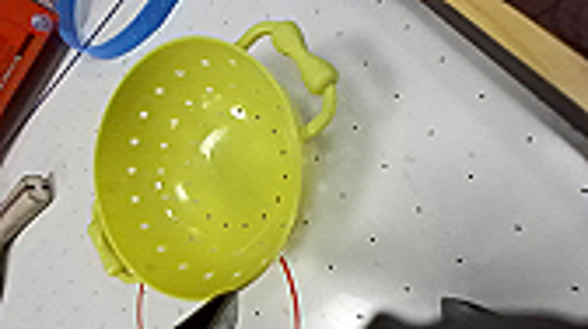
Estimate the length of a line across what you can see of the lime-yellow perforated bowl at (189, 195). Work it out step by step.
Physical size ≈ 13.1 cm
Edges: (157, 284), (249, 30)
Apparent size = √((249 - 157)² + (284 - 30)²) = 270 px
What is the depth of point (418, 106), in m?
0.15
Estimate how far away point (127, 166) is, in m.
0.18
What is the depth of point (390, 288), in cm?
14.0
